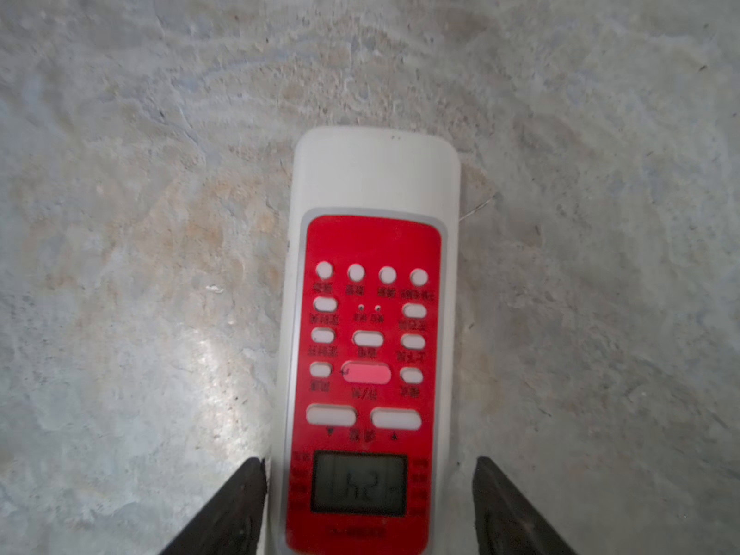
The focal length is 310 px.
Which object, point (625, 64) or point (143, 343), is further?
point (625, 64)

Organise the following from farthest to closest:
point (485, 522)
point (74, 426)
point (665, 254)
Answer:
point (665, 254) > point (74, 426) > point (485, 522)

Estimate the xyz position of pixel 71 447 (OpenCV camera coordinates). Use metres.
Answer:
(-0.102, 0.054, 0.100)

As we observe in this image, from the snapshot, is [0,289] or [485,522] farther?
[0,289]

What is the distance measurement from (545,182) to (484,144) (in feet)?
0.089

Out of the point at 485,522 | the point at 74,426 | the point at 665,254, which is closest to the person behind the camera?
the point at 485,522

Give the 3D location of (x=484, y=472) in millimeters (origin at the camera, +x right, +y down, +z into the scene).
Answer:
(29, 46, 77)

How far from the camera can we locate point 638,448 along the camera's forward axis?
114 mm

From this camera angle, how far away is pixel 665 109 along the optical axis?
131 millimetres

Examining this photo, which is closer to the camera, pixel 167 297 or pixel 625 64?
pixel 167 297

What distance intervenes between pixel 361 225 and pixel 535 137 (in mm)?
81

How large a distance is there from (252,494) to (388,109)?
0.126m

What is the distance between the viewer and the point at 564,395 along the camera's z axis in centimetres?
11.4

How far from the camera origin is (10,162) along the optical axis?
11.0cm

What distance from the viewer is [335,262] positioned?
95 mm

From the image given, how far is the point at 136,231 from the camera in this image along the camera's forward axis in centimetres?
11.0

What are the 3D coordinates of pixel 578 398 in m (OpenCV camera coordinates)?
(0.077, 0.042, 0.114)

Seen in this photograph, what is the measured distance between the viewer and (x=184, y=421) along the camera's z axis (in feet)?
0.339

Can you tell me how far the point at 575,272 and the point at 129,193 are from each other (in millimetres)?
167

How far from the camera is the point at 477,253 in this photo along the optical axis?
0.389 feet

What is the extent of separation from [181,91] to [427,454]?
0.146 metres

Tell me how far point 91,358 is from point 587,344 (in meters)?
0.179

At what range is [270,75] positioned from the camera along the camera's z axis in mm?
121
